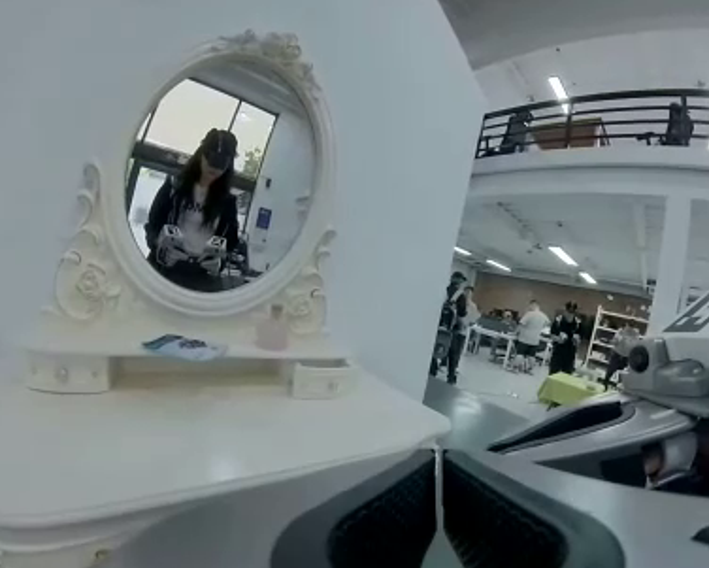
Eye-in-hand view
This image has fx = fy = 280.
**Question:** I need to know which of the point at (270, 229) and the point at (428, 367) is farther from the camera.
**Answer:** the point at (428, 367)

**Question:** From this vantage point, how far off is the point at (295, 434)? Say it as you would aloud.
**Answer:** five hundred millimetres

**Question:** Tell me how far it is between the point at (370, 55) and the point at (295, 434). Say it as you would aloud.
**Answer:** one thousand twenty-five millimetres

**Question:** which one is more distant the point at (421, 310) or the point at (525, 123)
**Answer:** the point at (525, 123)

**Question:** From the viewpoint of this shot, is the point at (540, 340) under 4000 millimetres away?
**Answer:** no

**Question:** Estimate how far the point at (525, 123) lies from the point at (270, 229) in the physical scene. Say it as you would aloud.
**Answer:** three thousand seven hundred thirty-four millimetres

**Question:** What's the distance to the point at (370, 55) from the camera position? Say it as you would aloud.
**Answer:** seven hundred eighty-two millimetres

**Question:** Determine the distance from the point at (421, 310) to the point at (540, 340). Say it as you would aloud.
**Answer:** five thousand one hundred thirty-three millimetres

